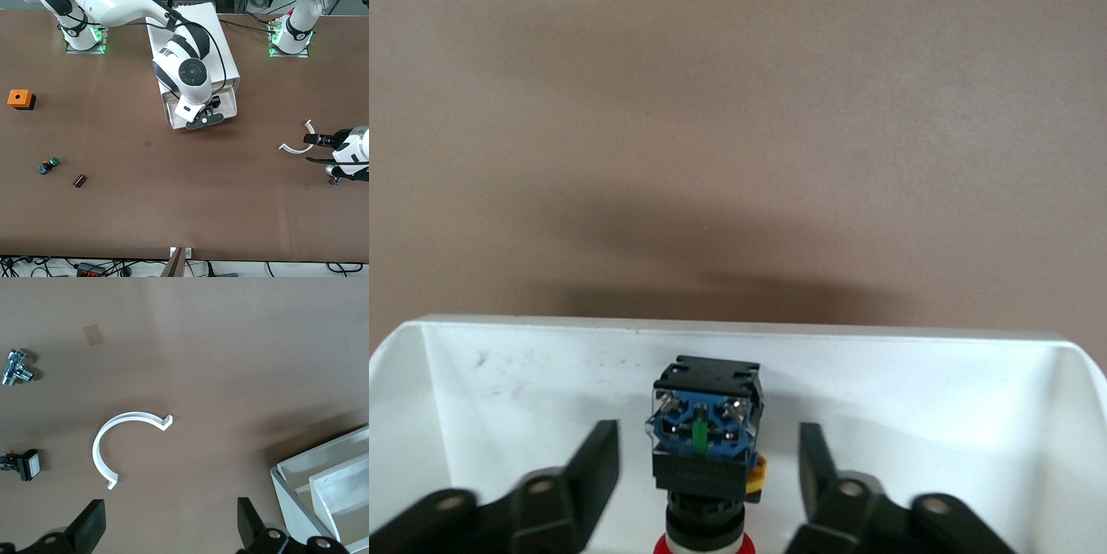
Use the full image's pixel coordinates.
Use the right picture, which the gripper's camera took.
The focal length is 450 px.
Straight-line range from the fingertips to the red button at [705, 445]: 1.6 cm.
